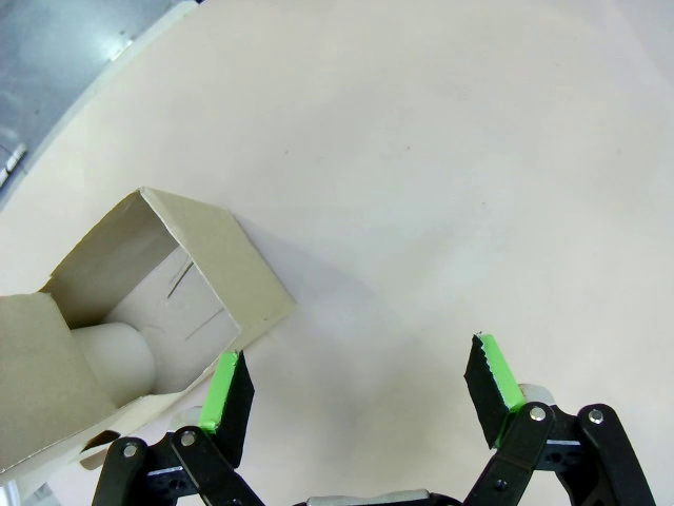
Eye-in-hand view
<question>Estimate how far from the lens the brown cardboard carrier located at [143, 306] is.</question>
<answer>25.8 cm</answer>
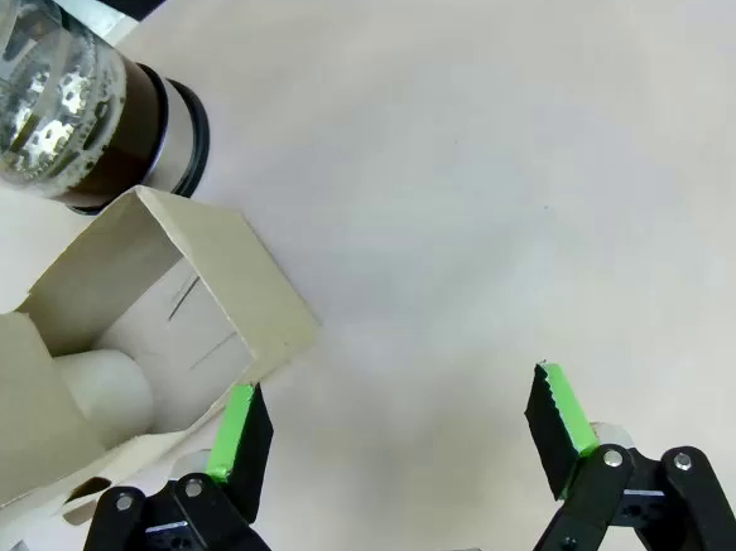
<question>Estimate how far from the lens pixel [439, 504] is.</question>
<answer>22.9 cm</answer>
